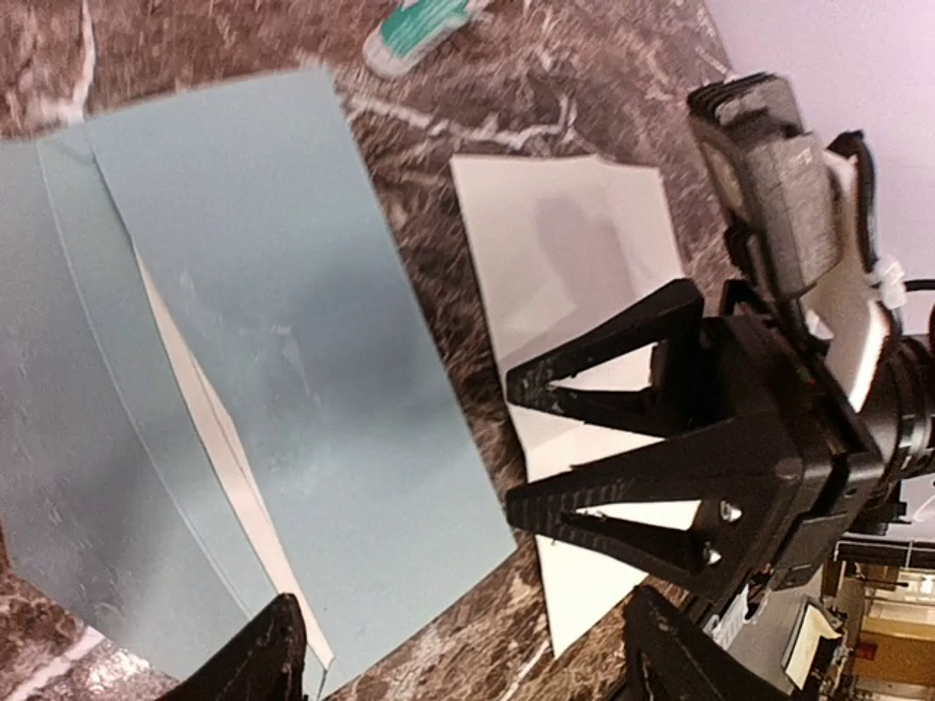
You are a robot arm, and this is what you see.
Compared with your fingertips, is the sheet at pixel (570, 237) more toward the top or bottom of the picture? Top.
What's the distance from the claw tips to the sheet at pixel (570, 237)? Roughly 0.201 meters.
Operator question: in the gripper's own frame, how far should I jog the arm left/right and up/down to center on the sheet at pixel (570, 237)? Right by 0.056 meters / up by 0.040 meters.
